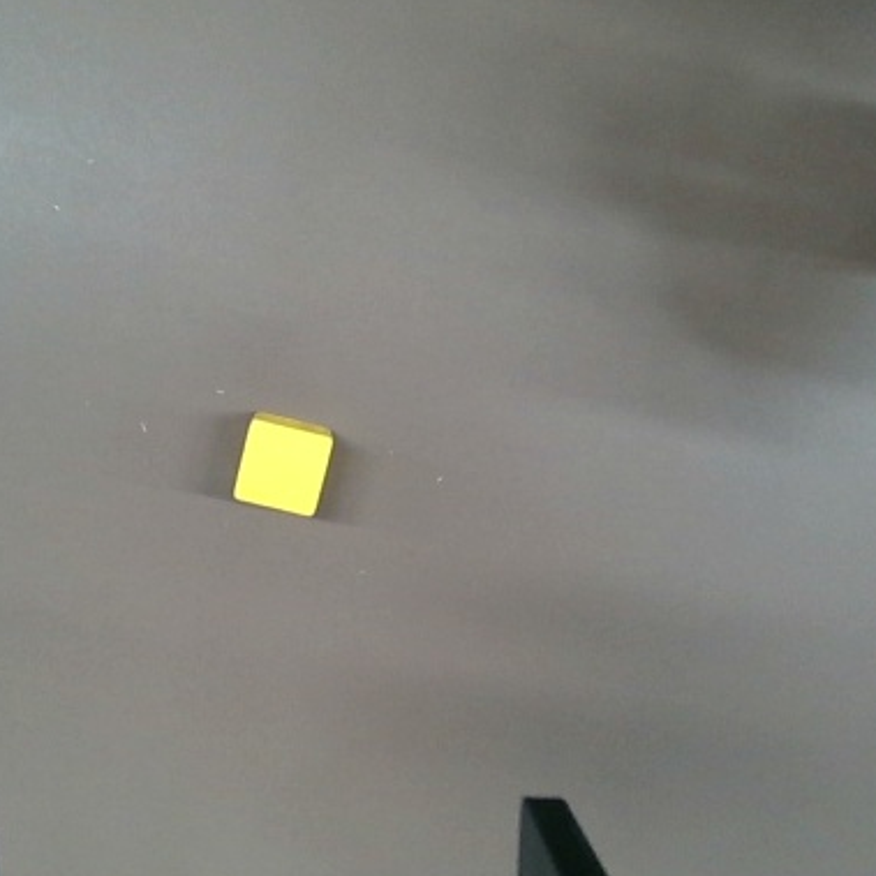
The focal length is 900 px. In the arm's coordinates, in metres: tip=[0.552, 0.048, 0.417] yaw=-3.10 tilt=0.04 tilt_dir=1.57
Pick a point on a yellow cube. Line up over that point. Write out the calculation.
Yellow cube: pixel (285, 454)
Where the gripper would land: (301, 497)
Gap right in the image ≈ -0.009 m
Gap up in the image ≈ 0.026 m
Image right, in the arm's axes = (cos(yaw), sin(yaw)) = (cos(-3.10), sin(-3.10)) = (-0.999, -0.042)
Image up, in the arm's axes = (-sin(yaw), cos(yaw)) = (0.042, -0.999)
Move = gap right × image right + gap up × image up = -0.009 × (-0.999, -0.042) + 0.026 × (0.042, -0.999) = (0.010, -0.026) m
Target = tip + move = (0.552, 0.048) + (0.010, -0.026) = (0.562, 0.022) m
Length of the move = √(0.010² + (-0.026)²) = 0.028 m
Lined up to begin with (within 0.02 m)? 0.028 ≥ 0.02, so no
